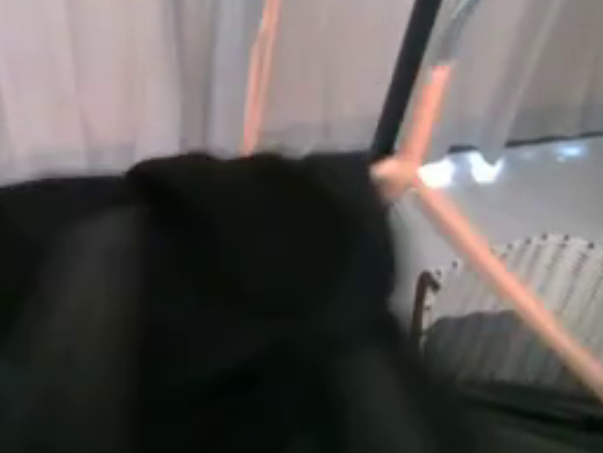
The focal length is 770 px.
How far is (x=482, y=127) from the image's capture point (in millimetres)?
1945

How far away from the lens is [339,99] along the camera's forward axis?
5.879ft

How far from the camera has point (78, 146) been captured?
1.650 m

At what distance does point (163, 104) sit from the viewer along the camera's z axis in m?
1.582

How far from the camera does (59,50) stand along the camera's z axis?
146.8cm

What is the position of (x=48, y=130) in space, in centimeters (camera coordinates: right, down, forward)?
(-54.9, -21.1, 159.4)

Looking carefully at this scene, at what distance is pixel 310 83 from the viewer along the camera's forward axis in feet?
5.669

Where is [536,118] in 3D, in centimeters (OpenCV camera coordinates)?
(55.5, -26.0, 200.6)

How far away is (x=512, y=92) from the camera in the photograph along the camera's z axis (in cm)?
183.5

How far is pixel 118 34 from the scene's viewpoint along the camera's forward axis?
148.3 centimetres

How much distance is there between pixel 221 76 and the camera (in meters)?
1.506

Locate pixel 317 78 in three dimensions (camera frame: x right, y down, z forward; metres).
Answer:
(0.029, -0.325, 1.729)
